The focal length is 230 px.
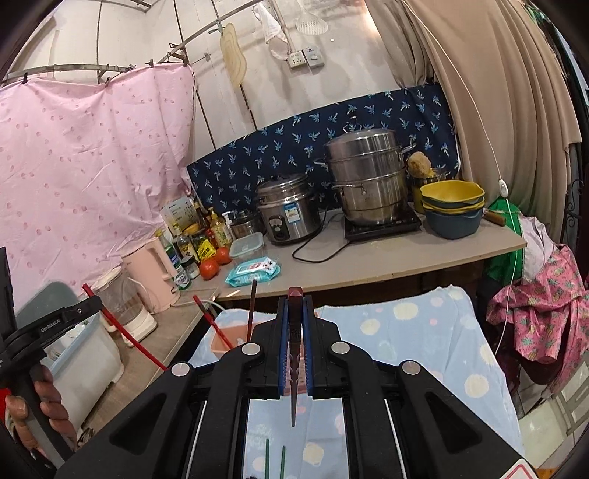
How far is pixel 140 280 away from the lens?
644 millimetres

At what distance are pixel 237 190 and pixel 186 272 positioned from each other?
554 mm

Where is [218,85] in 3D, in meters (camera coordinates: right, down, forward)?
(-0.447, -0.939, 1.025)

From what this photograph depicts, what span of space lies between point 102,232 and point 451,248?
1234 mm

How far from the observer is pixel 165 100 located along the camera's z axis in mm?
903

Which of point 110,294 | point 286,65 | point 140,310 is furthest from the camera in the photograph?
point 286,65

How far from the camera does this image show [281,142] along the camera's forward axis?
1.032m

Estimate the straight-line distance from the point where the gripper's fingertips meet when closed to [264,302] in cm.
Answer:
61.5

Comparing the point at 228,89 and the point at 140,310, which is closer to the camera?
the point at 140,310

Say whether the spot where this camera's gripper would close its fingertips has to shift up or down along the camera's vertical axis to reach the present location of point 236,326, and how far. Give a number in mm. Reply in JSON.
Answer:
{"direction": "down", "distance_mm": 104}

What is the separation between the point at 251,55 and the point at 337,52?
0.474m

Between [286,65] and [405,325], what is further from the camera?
[286,65]

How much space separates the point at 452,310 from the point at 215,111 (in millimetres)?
1425

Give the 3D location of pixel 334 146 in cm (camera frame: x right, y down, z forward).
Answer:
(12.9, -33.8, 70.5)

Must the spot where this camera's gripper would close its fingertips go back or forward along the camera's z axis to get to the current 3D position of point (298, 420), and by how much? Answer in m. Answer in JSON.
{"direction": "forward", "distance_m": 0.182}

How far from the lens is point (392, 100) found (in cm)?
82.9

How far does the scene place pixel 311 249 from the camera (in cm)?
86.3

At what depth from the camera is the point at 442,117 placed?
2.458 ft

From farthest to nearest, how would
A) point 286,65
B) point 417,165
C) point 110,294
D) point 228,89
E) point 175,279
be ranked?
point 228,89, point 286,65, point 175,279, point 417,165, point 110,294

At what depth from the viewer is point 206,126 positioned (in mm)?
1156

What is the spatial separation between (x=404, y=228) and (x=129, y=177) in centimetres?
118.7

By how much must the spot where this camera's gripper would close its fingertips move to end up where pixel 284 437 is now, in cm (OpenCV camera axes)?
(-2.1, 28.0, 15.4)

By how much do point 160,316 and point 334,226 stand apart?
2.628ft

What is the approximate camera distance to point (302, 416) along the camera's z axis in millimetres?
317

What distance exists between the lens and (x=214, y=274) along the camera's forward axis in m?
0.891

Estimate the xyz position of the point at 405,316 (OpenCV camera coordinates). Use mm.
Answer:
(247, 156, 459)

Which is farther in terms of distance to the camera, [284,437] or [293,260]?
[293,260]
